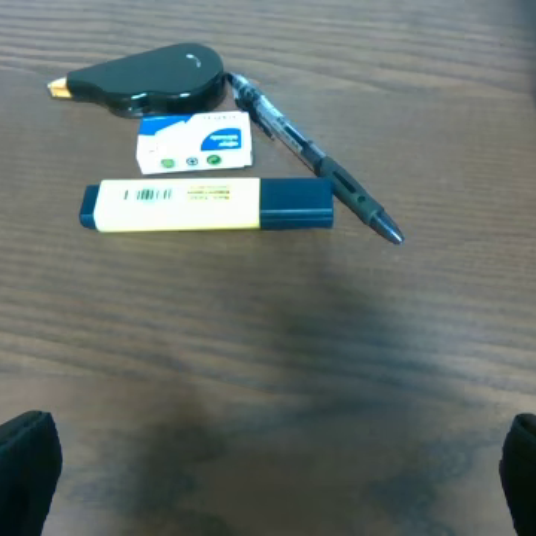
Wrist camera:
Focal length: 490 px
Using the usual image convention with the origin at the top-left corner, which has a greater row index: the highlighter at (130, 206) or the dark pen at (252, 101)?
The highlighter.
If the highlighter at (130, 206) should be pushed toward the dark pen at (252, 101), do the fingers go on its left or right side in the camera image?
Left.
Would pulling the dark pen at (252, 101) toward the highlighter at (130, 206) mean dragging it to the left in the image?
Yes.
